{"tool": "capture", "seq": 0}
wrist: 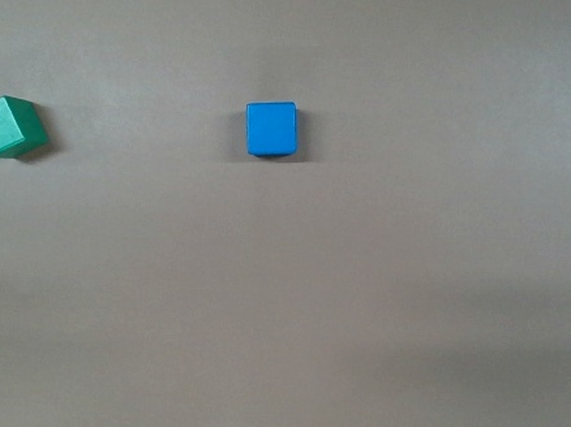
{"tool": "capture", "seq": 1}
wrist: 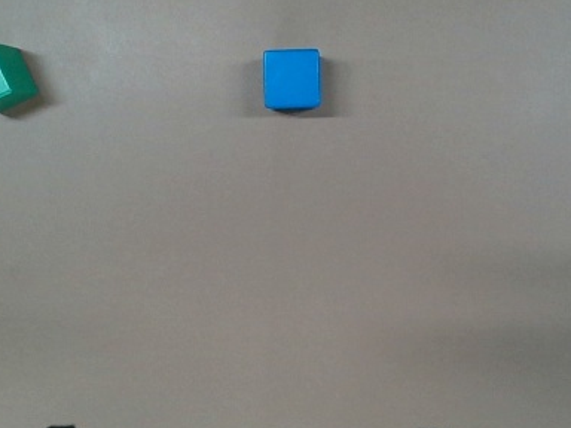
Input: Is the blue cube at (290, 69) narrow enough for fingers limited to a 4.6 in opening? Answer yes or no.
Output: Yes.
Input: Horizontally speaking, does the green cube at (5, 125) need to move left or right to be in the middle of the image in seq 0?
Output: Right.
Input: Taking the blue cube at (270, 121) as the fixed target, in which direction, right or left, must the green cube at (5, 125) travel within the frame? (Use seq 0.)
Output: Right.
